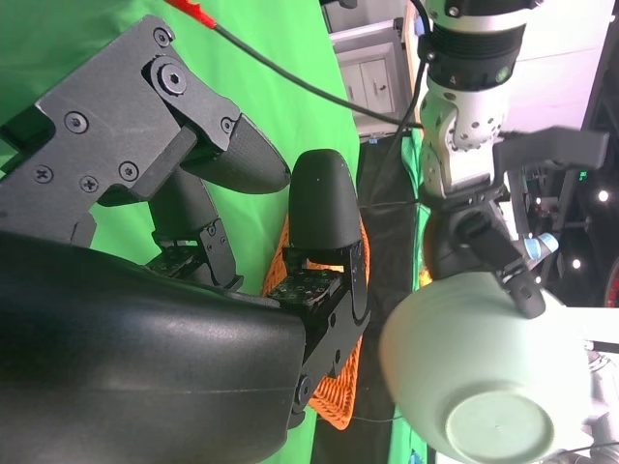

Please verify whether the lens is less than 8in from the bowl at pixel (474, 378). no
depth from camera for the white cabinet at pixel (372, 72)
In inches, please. 87.5in
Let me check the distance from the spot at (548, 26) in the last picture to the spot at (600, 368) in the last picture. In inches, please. 72.0in
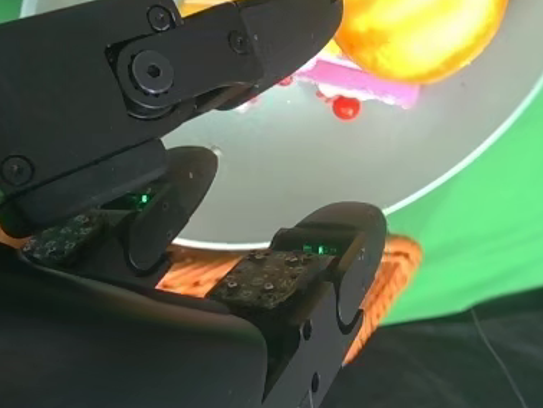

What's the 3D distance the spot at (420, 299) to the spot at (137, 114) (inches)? 22.0in
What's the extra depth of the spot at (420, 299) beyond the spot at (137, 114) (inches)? 20.3in
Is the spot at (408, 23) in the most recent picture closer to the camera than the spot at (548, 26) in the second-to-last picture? yes
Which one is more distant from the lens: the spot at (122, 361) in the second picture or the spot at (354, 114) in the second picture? the spot at (354, 114) in the second picture
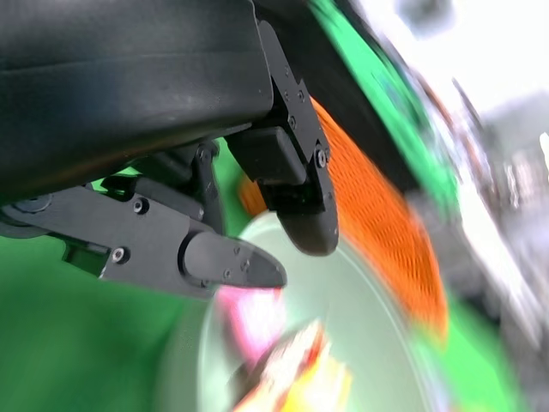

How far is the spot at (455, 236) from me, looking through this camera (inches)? 43.9in
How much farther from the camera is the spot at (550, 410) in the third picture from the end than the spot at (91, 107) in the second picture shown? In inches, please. 8.2in
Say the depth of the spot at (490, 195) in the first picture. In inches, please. 12.9in
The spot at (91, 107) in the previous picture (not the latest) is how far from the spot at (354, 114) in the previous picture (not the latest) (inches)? 8.6in
